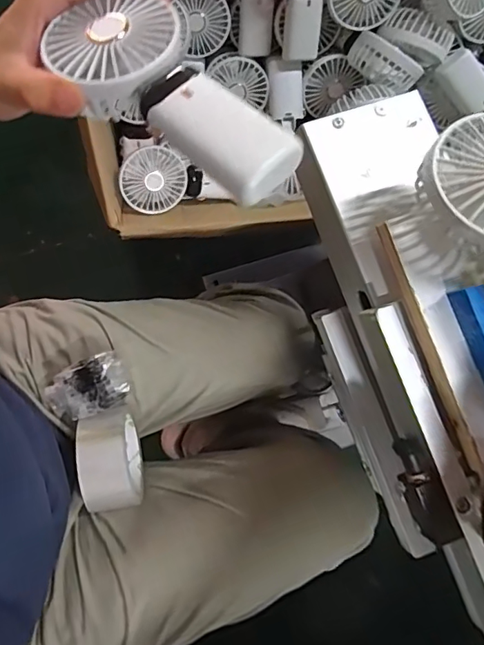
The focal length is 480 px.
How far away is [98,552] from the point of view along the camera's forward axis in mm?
499

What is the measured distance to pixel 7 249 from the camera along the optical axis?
108.1 cm

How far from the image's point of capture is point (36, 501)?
38.7 centimetres

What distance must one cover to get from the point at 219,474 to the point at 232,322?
6.00 inches

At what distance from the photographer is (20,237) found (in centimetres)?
108.3

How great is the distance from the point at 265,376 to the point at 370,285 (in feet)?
0.677

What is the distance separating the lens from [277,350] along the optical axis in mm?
552

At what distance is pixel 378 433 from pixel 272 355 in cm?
13.6

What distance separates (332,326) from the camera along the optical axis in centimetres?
44.3

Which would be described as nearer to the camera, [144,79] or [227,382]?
[144,79]

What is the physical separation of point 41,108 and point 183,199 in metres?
0.404

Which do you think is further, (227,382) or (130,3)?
(227,382)

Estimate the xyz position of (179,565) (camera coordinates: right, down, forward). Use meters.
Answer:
(-0.065, 0.209, 0.485)

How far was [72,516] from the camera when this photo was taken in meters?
0.521

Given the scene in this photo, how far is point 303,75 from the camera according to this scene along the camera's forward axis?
618mm

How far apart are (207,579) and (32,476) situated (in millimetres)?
190

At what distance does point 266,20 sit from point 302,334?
1.351 ft

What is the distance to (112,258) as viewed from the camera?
3.753 feet

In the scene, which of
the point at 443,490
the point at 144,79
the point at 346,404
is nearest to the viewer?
the point at 144,79

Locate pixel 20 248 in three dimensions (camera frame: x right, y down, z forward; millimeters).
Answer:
(-546, -186, 1085)

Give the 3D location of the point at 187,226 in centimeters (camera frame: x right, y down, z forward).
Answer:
(-7.6, -13.1, 60.4)

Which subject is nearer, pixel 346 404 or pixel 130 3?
pixel 130 3

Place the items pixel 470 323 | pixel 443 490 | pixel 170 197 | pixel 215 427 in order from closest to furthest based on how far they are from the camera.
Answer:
pixel 470 323, pixel 443 490, pixel 170 197, pixel 215 427
